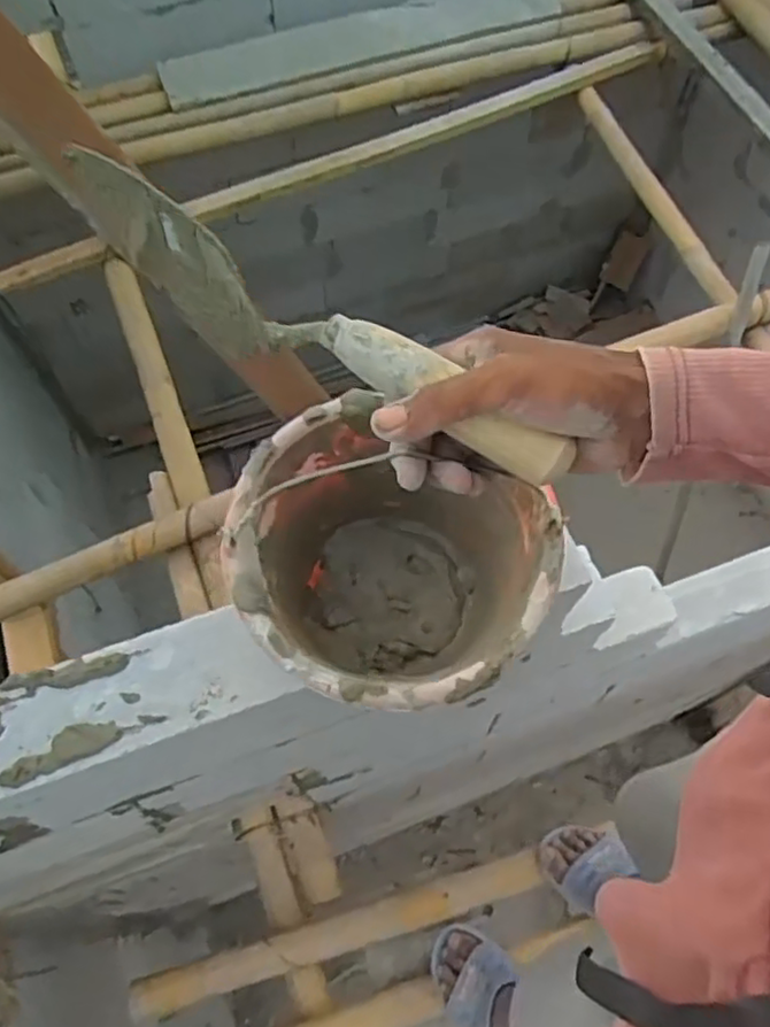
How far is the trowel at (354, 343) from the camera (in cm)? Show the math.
Endpoints: (74, 175), (567, 472)
Physical size ≈ 29.4 cm
Size in the image = √((567 - 74)² + (472 - 175)²) = 576 px
Focal length ≈ 750 px
Distance from the camera = focal length · physical size / size in the image = 750 · 29.4 / 576 = 38.3 cm
